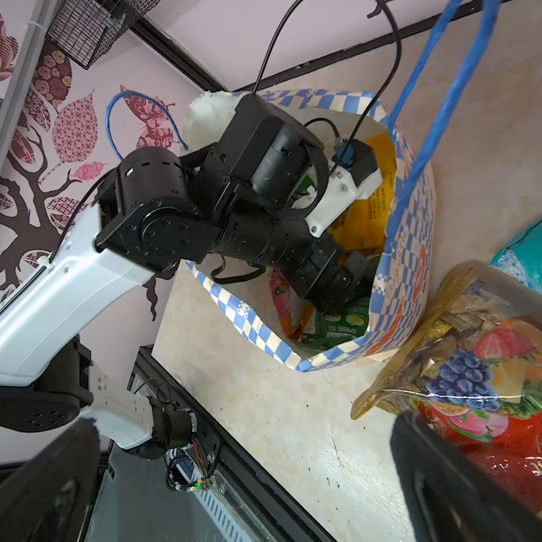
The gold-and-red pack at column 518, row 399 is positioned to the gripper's right.
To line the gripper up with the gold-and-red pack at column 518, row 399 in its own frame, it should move 21.9 centimetres to the right and 11.6 centimetres down.
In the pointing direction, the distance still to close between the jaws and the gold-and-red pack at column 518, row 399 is 11.2 centimetres.
